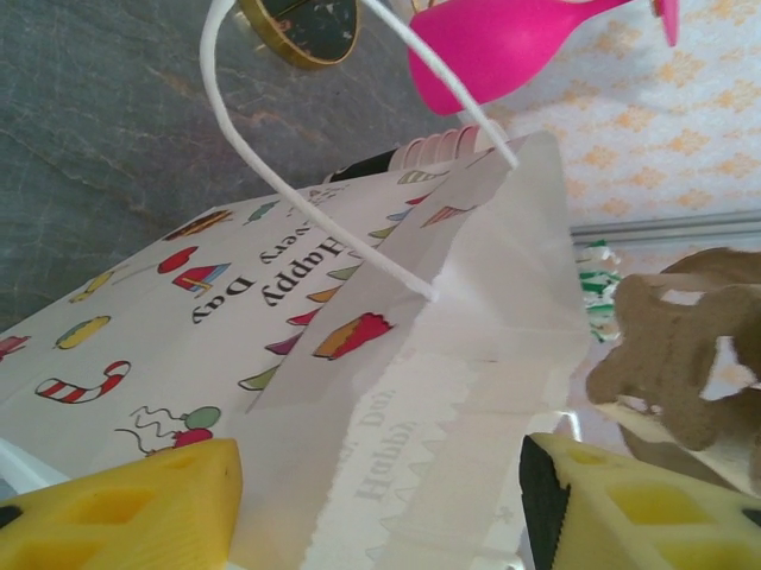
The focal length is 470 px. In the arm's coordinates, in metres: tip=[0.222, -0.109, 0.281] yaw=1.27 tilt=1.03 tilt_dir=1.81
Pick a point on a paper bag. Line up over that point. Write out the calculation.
Paper bag: at (120, 373)
Going straight down, the gripper lands at: (208, 415)
Error right in the image ≈ 0.003 m
Error up in the image ≈ 0.006 m
Image right, in the arm's axes = (cos(yaw), sin(yaw)) = (cos(1.27), sin(1.27)) = (0.296, 0.955)
Image up, in the arm's axes = (-sin(yaw), cos(yaw)) = (-0.955, 0.296)
Move = error right × image right + error up × image up = 0.003 × (0.296, 0.955) + 0.006 × (-0.955, 0.296) = (-0.005, 0.005) m
Goal = tip + move = (0.222, -0.109) + (-0.005, 0.005) = (0.217, -0.104) m
Distance to move = √((-0.005)² + 0.005²) = 0.007 m
Lined up already (within 0.02 m)? 0.007 < 0.02, so yes
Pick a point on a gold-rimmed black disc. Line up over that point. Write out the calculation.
Gold-rimmed black disc: at (310, 32)
Going straight down, the gripper lands at: (208, 415)
Error right in the image ≈ 0.243 m
Error up in the image ≈ 0.279 m
Image right, in the arm's axes = (cos(yaw), sin(yaw)) = (cos(1.27), sin(1.27)) = (0.296, 0.955)
Image up, in the arm's axes = (-sin(yaw), cos(yaw)) = (-0.955, 0.296)
Move = error right × image right + error up × image up = 0.243 × (0.296, 0.955) + 0.279 × (-0.955, 0.296) = (-0.195, 0.315) m
Goal = tip + move = (0.222, -0.109) + (-0.195, 0.315) = (0.027, 0.206) m
Distance to move = √((-0.195)² + 0.315²) = 0.370 m
Lined up already (within 0.02 m)? 0.370 ≥ 0.02, so no
